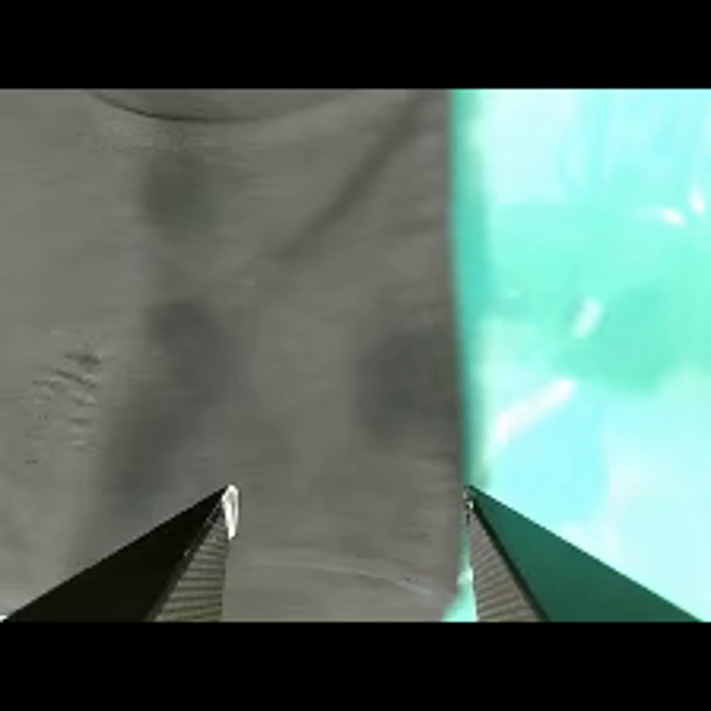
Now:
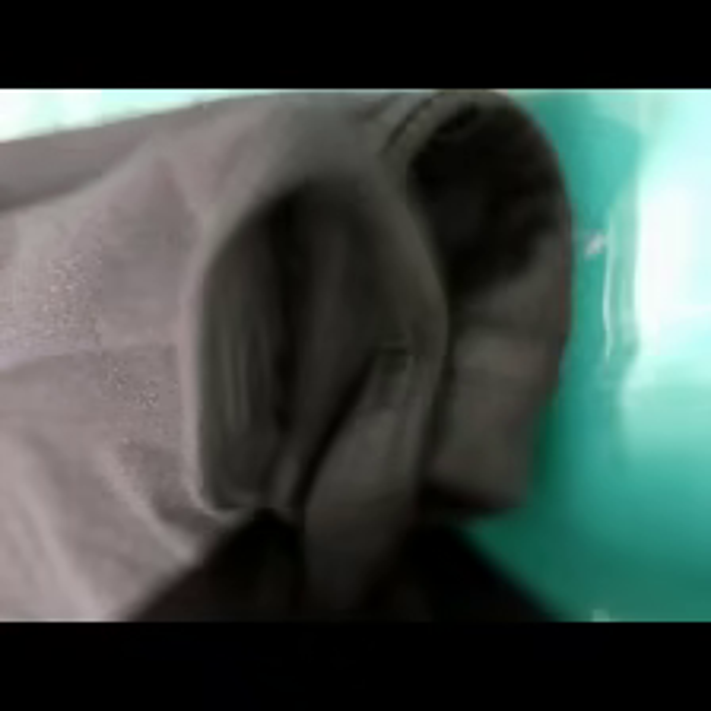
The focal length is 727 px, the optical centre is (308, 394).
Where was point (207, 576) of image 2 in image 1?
on the gripper
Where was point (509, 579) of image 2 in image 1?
on the gripper
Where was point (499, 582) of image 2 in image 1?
on the gripper
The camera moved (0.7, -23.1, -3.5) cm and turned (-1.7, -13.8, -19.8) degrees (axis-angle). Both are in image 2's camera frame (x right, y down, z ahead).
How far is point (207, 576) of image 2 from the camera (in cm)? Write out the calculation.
Same point in image 1: it moves with the camera, so can't triangulate
Depth by eye ~ 11.9 cm
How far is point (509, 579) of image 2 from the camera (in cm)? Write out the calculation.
Same point in image 1: it moves with the camera, so can't triangulate
Depth by eye ~ 11.7 cm
